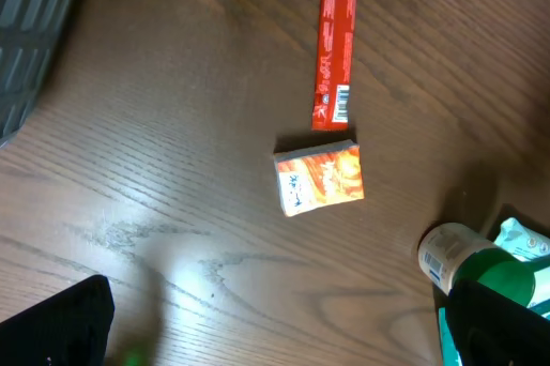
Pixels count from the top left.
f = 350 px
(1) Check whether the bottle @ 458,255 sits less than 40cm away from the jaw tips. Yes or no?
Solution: Yes.
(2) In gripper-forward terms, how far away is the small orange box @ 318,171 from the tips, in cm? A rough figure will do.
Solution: 20cm.
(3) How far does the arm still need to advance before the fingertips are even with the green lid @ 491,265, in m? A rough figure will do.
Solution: 0.16m.
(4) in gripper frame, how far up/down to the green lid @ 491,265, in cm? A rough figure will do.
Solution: Down 13cm.
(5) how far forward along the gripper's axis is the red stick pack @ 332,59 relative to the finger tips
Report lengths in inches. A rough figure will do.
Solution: 9in.
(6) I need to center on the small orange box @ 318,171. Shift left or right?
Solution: Right.
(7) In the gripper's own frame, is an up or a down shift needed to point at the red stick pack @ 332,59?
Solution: Up.
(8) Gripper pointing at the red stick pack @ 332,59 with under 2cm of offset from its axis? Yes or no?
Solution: No.
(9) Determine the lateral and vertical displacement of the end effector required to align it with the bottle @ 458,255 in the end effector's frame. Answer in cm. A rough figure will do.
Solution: Right 17cm / down 14cm.
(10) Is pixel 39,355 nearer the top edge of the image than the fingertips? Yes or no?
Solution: No.
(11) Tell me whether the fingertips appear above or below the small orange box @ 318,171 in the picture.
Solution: Below.
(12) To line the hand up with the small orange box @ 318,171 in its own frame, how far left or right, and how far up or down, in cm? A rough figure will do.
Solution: Right 4cm / down 6cm.
